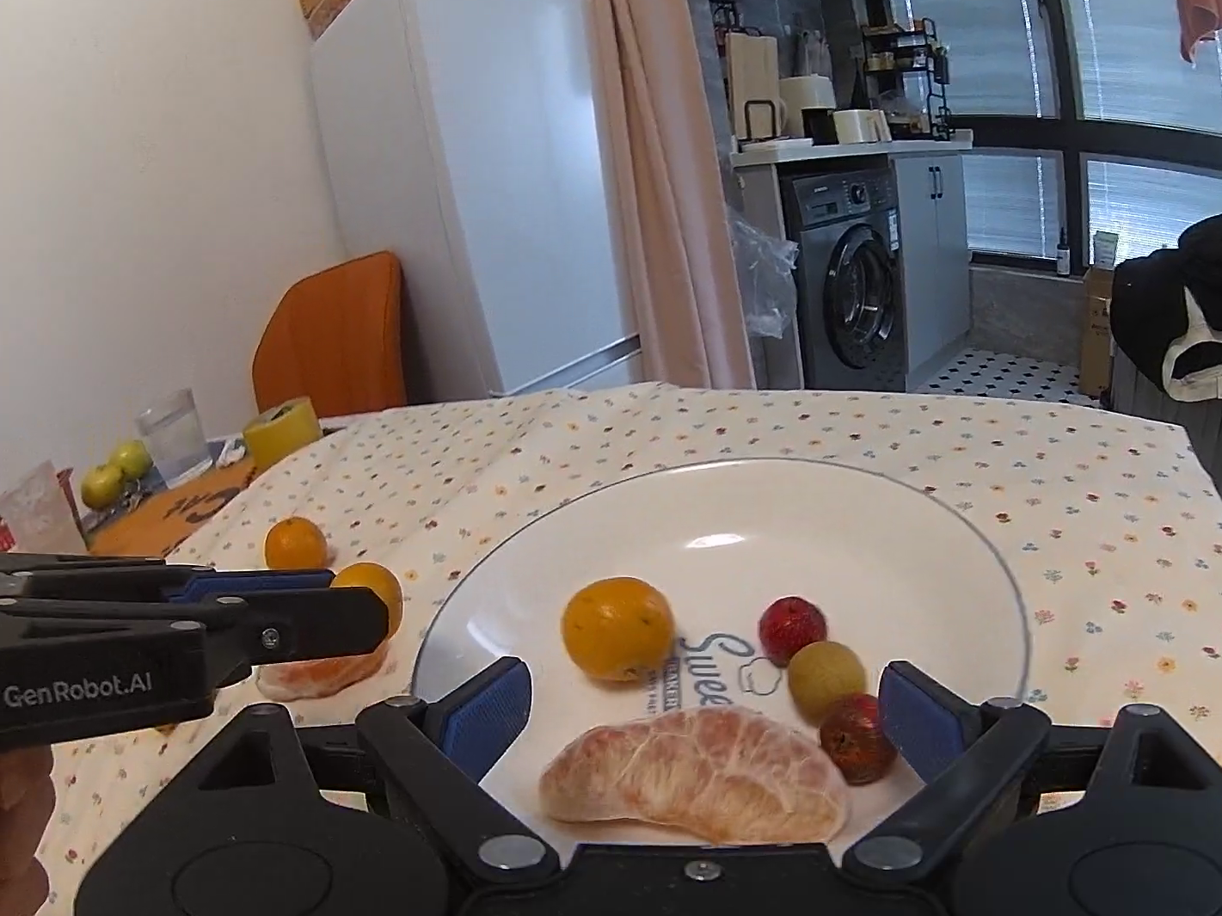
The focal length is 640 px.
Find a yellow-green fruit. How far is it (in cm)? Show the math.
Location: (826, 678)
Edges: (792, 700), (856, 654)
Size in the image = sqrt((856 - 792)**2 + (700 - 654)**2) = 79 px
Actual size ~ 2.5 cm
Depth = focal length * actual size / size in the image = 640 * 2.5 / 79 = 20.3 cm
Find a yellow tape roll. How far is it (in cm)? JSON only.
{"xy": [285, 433], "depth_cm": 50.7}
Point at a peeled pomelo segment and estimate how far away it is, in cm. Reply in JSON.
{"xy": [697, 777], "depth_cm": 16.8}
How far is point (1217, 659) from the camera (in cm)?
18.2
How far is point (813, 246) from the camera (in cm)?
154.0
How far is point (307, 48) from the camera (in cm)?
93.5
